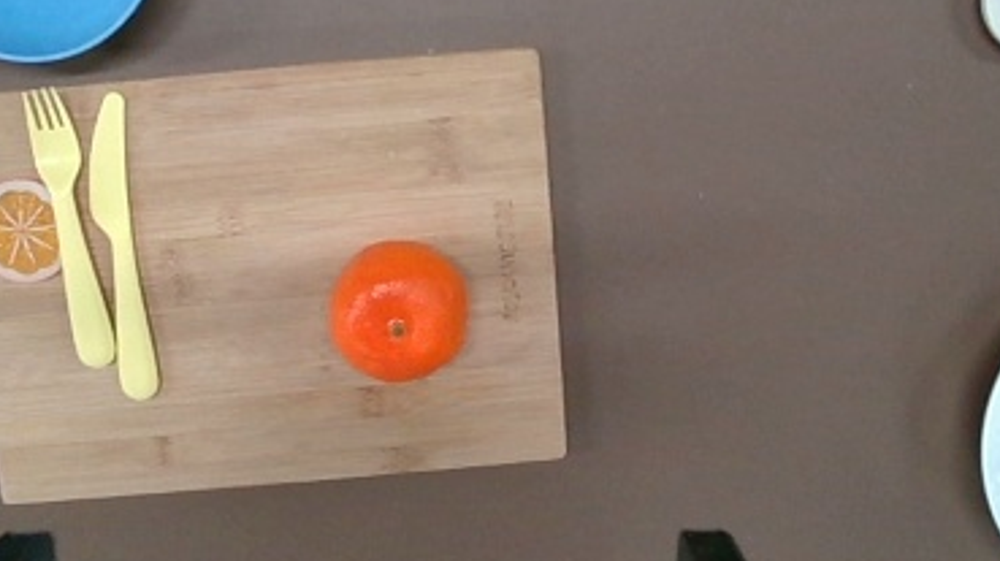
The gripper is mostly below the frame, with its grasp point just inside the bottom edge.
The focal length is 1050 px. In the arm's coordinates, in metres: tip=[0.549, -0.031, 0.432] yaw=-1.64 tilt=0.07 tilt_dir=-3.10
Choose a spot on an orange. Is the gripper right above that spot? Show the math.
Orange: pixel (402, 310)
Where the gripper would land: (413, 153)
Error right in the image ~ -0.006 m
Error up in the image ~ -0.073 m
Image right, in the arm's axes = (cos(yaw), sin(yaw)) = (cos(-1.64), sin(-1.64)) = (-0.069, -0.998)
Image up, in the arm's axes = (-sin(yaw), cos(yaw)) = (0.998, -0.069)
Move = error right * image right + error up * image up = -0.006 * (-0.069, -0.998) + (-0.073) * (0.998, -0.069) = (-0.072, 0.011) m
Target = tip + move = (0.549, -0.031) + (-0.072, 0.011) = (0.477, -0.020) m
Distance to move = sqrt((-0.072)**2 + 0.011**2) = 0.073 m
Lined up (within 0.02 m)? 0.073 >= 0.02, so no
